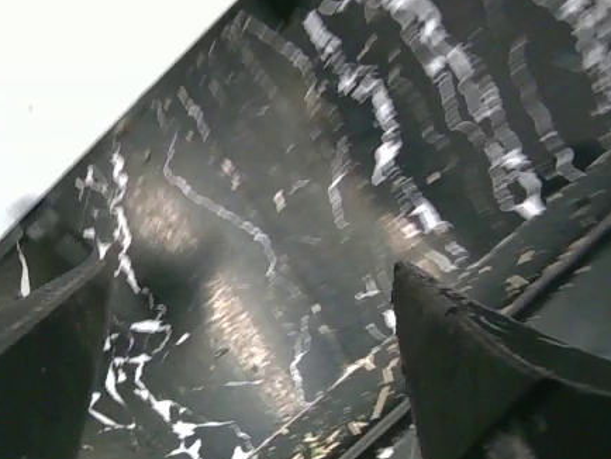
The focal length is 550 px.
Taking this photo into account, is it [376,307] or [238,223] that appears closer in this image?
[238,223]

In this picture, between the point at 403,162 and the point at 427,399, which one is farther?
the point at 403,162

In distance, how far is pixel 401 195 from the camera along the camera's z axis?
0.941ft

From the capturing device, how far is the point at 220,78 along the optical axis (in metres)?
0.25

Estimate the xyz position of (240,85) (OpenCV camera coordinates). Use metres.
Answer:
(-0.031, -0.068, 0.253)

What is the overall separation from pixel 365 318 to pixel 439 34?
156 mm

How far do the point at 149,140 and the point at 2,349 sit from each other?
0.17 metres

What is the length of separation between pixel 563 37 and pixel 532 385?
0.31 meters

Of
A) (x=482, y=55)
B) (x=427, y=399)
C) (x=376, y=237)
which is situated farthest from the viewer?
(x=482, y=55)

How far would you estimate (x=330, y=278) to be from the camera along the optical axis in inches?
10.68

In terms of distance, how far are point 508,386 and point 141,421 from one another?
192 millimetres

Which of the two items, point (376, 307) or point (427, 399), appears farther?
point (376, 307)

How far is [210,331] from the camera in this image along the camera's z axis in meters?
0.25

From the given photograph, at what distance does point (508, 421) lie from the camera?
85 mm

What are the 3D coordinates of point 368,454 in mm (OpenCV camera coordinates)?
(31, 112, 283)

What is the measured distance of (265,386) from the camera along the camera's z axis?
0.26 meters

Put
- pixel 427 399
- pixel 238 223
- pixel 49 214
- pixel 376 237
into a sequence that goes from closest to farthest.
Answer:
pixel 427 399, pixel 49 214, pixel 238 223, pixel 376 237

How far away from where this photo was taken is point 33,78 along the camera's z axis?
16.3cm

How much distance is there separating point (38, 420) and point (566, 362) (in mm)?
92

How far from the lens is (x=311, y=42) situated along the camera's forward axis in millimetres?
267

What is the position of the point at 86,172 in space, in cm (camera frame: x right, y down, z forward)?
(-9.4, -2.4, 22.7)

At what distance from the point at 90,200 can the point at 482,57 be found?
0.724 ft

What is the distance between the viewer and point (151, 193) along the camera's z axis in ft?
0.78
